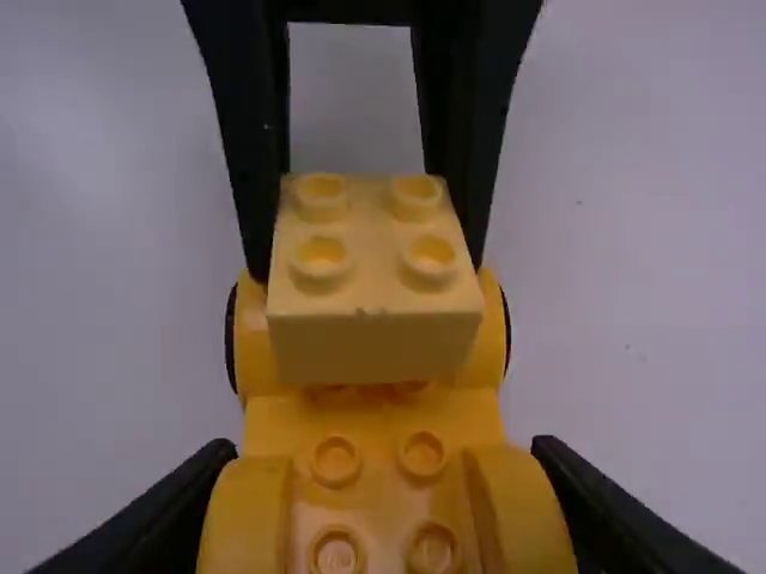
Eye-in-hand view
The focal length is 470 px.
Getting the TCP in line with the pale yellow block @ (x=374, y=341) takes 0.00 m to the left and 0.03 m up.
